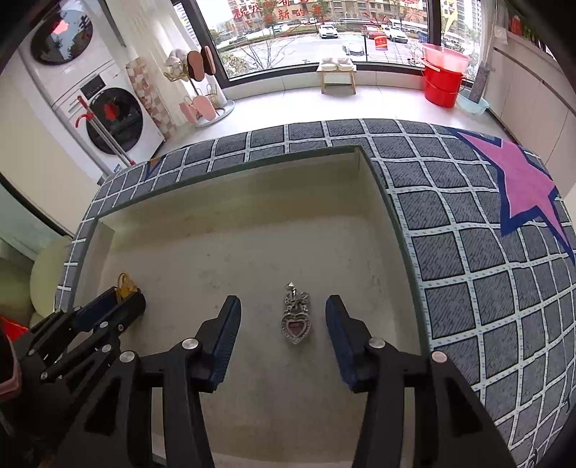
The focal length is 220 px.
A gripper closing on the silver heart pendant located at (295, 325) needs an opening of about 1.8 centimetres.
